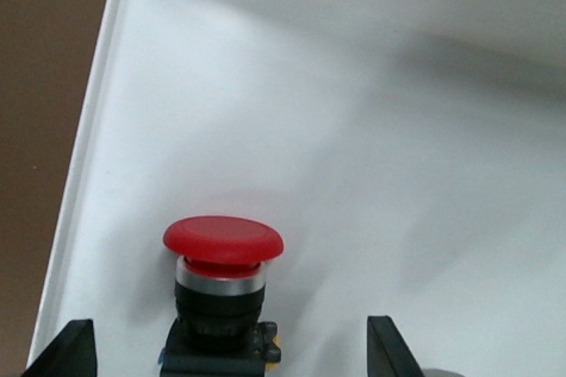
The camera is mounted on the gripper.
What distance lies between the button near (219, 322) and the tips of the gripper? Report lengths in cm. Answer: Approx. 2.3 cm
